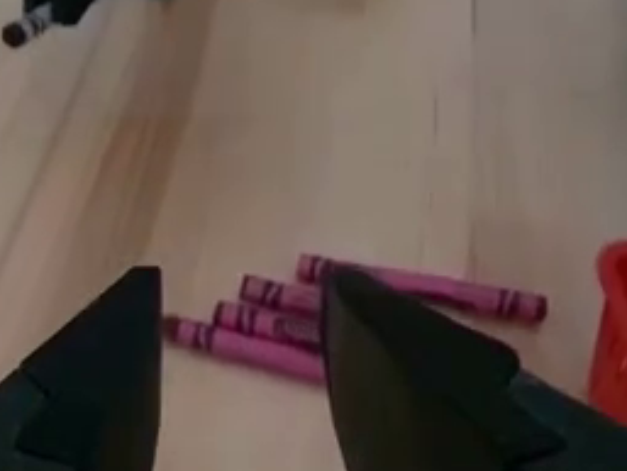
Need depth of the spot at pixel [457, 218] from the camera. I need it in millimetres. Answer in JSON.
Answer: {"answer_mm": 295}
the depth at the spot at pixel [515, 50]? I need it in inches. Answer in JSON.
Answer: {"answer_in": 14}
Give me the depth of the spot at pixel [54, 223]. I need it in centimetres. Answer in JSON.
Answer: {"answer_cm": 28}
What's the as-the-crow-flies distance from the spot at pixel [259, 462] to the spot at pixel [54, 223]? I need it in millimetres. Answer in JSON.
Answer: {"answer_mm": 114}
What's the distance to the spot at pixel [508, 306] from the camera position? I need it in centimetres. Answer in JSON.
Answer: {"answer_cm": 27}
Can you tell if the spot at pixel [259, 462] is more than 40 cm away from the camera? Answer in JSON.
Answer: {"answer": false}
